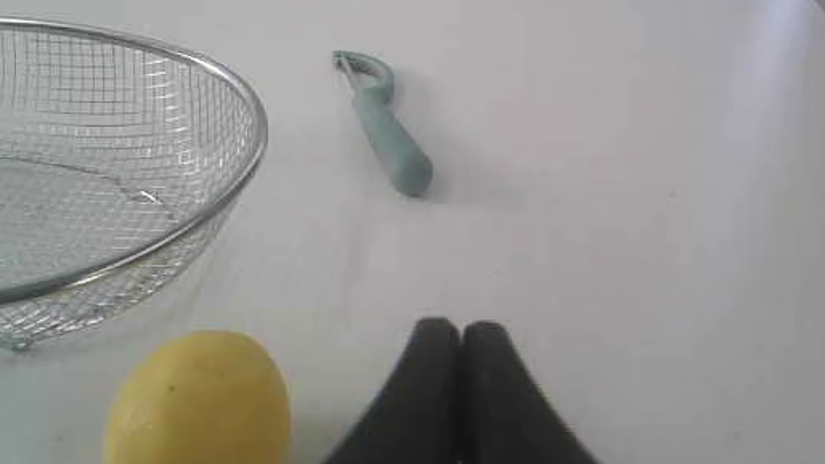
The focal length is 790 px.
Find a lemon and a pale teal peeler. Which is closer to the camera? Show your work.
Lemon: pixel (198, 421), depth ≈ 24.6 cm
Pale teal peeler: pixel (405, 162), depth ≈ 41.8 cm
Depths: 24.6 < 41.8
Answer: lemon
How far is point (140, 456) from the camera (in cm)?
24.4
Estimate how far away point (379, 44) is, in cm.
57.2
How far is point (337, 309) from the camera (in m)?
0.35
